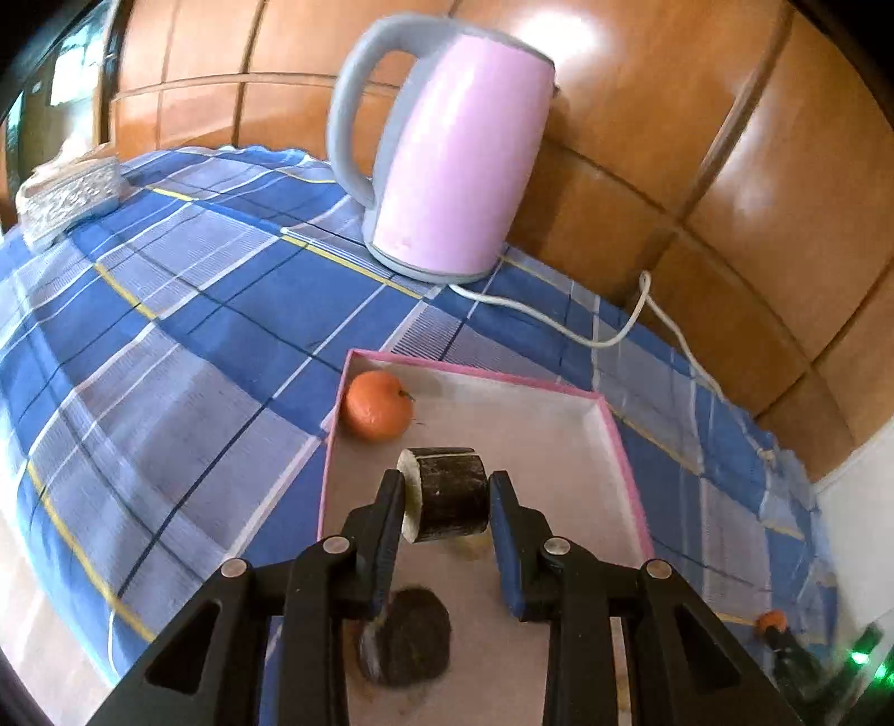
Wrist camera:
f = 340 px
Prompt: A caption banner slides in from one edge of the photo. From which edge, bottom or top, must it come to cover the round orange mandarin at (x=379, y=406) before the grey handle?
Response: bottom

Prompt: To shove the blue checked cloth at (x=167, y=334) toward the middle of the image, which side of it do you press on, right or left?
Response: left

